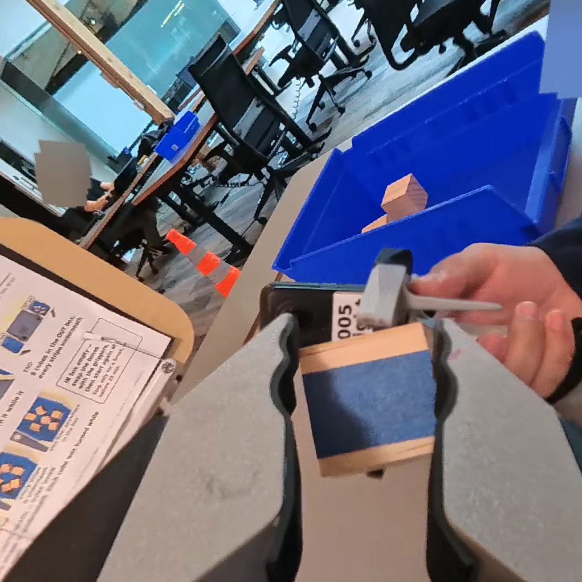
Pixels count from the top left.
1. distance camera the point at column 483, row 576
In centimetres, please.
About 5.7 centimetres
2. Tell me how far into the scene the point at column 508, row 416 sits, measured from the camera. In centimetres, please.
About 8.4 centimetres
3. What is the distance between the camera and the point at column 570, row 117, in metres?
About 0.436 metres
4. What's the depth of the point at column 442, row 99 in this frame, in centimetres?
About 52.6 centimetres
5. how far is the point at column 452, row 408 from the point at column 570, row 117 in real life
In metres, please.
About 0.463 metres
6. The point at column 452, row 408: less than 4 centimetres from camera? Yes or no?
No
